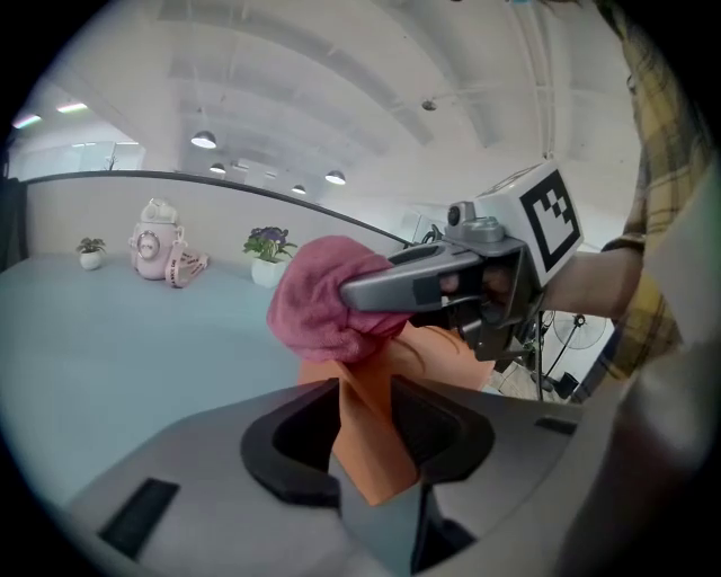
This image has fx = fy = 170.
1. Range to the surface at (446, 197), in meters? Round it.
Roughly 2.90 meters from the viewpoint.
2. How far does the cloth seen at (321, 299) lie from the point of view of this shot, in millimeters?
About 127 millimeters.
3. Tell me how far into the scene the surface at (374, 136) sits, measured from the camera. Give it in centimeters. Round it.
The surface at (374, 136) sits about 306 centimeters away.
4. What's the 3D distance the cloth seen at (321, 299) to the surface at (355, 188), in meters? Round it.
I get 5.25 meters.
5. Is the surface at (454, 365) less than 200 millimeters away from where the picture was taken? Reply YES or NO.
YES
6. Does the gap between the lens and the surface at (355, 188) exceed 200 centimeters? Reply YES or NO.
YES
